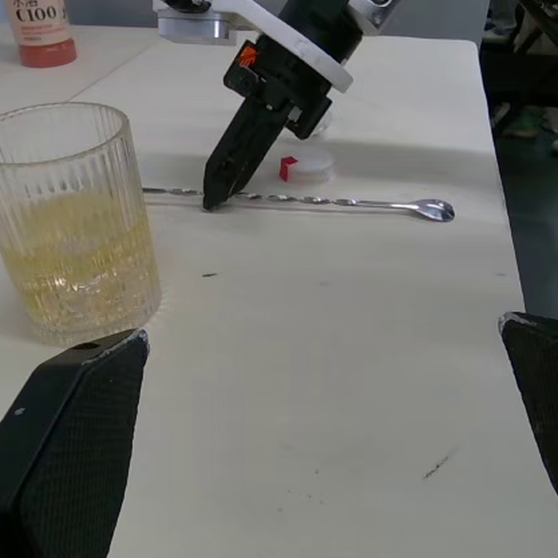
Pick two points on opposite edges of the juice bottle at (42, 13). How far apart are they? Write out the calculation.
Physical size ≈ 5.9 cm
Edge pixels: (11, 21), (64, 8)
Size in pixels = √((64 - 11)² + (21 - 8)²) = 55 px
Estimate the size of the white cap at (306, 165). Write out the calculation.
Physical size ≈ 3.9 cm
Edge pixels: (280, 165), (333, 165)
Size in pixels = 333 - 280 = 53 px
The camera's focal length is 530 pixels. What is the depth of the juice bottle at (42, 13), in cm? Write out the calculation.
Depth = focal length × physical size / size in pixels = 530 × 5.9 / 55 = 56.9 cm
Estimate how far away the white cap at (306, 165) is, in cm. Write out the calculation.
Depth = focal length × physical size / size in pixels = 530 × 3.9 / 53 = 39.0 cm
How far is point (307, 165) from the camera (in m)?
0.381
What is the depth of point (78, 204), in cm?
21.8
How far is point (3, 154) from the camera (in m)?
0.241
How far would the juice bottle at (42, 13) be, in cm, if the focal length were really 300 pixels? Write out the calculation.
Depth = focal length × physical size / size in pixels = 300 × 5.9 / 55 = 32.2 cm
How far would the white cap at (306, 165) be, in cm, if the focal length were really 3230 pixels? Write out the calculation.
Depth = focal length × physical size / size in pixels = 3230 × 3.9 / 53 = 237.7 cm
